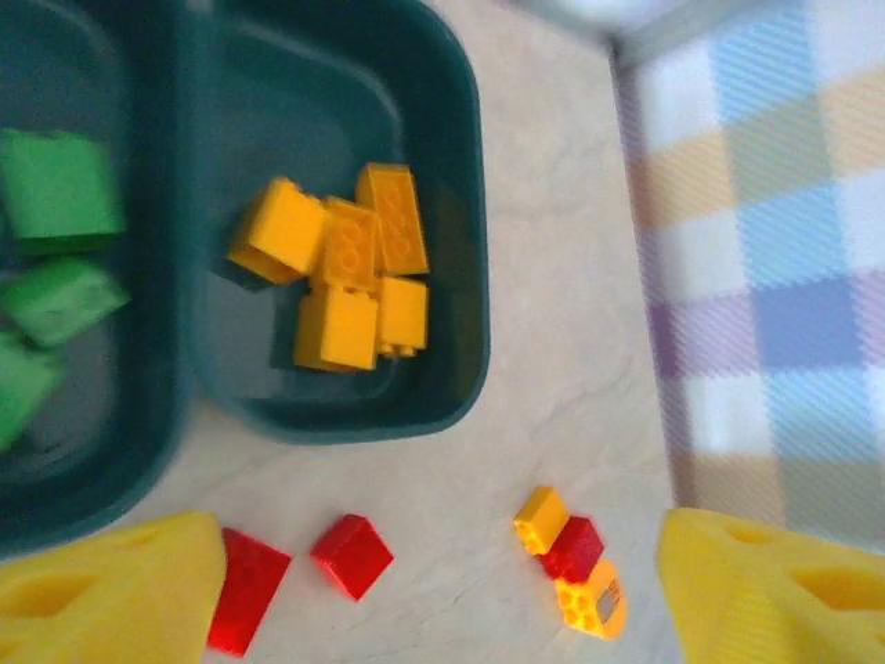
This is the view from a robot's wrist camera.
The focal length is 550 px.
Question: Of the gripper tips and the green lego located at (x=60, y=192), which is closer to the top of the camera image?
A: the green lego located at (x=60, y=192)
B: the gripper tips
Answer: A: the green lego located at (x=60, y=192)

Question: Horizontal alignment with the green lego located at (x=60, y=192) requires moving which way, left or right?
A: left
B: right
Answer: A: left

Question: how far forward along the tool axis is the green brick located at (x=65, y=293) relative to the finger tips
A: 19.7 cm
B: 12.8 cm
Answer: B: 12.8 cm

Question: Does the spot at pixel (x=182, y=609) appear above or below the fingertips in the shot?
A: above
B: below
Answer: B: below

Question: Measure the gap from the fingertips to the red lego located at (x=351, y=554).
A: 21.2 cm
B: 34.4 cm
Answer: A: 21.2 cm

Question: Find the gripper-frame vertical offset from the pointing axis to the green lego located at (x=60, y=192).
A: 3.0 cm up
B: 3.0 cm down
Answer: A: 3.0 cm up

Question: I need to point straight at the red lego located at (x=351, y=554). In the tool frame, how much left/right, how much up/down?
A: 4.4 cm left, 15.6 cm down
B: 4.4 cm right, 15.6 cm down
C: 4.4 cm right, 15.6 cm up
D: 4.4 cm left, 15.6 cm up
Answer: A: 4.4 cm left, 15.6 cm down

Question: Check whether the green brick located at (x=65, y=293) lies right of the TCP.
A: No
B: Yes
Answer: A: No

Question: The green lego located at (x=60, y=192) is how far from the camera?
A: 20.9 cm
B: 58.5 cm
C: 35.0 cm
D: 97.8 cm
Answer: A: 20.9 cm

